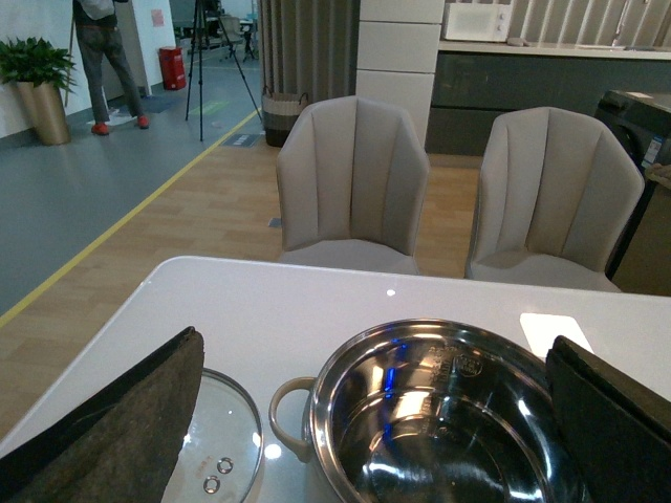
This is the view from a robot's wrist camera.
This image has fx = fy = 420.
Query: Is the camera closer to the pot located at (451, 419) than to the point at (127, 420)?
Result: no
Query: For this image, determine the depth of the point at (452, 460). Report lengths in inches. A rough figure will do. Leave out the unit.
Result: 17
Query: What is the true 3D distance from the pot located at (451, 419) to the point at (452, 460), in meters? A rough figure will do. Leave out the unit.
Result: 0.04
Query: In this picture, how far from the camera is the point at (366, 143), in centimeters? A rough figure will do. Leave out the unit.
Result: 135
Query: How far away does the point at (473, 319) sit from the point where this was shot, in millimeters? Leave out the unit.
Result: 690
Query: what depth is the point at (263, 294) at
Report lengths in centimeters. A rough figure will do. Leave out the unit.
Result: 73
